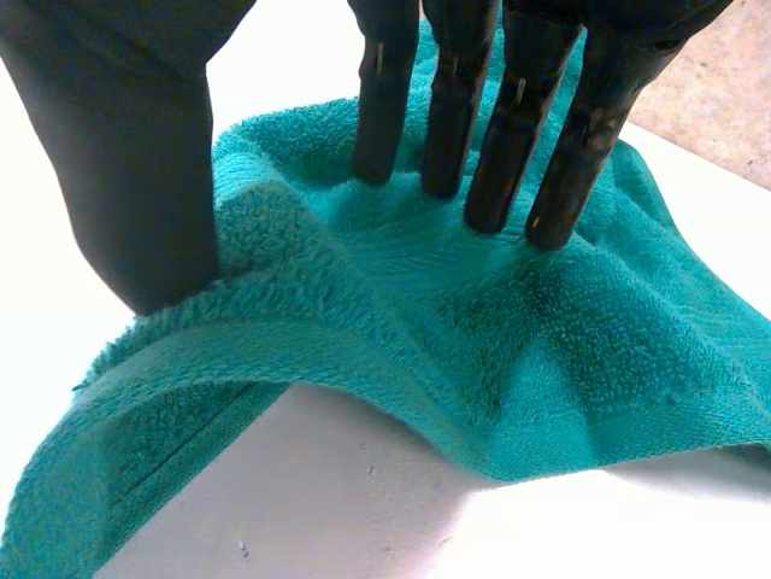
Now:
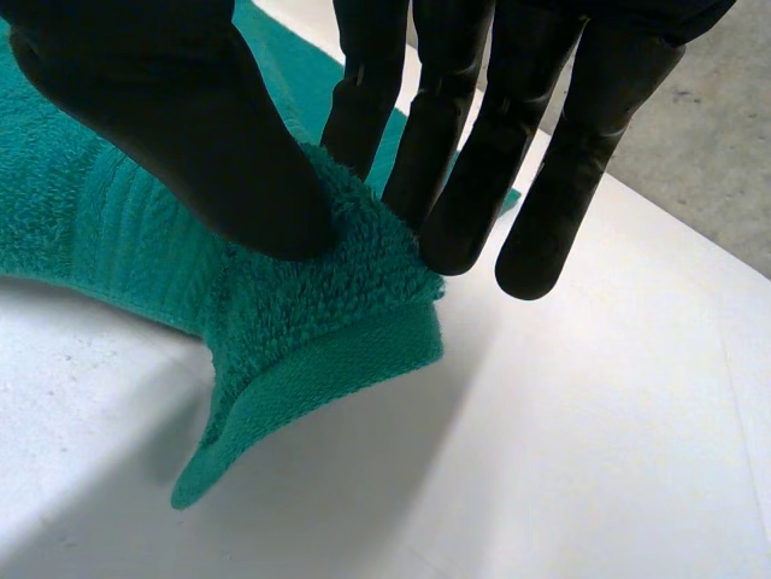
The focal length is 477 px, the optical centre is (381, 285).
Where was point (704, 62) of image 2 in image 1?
out of view
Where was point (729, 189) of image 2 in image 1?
out of view
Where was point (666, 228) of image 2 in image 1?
out of view
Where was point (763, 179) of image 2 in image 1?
out of view
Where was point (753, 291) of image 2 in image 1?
out of view
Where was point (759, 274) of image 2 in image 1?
out of view
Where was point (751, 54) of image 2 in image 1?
out of view
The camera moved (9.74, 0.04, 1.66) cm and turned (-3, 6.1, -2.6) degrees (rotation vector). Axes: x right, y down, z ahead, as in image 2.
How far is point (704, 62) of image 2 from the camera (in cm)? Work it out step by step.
Match in image 1: out of view, so can't triangulate
Depth ≈ 48.7 cm
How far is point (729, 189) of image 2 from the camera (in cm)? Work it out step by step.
Match in image 1: out of view, so can't triangulate
Depth ≈ 52.7 cm
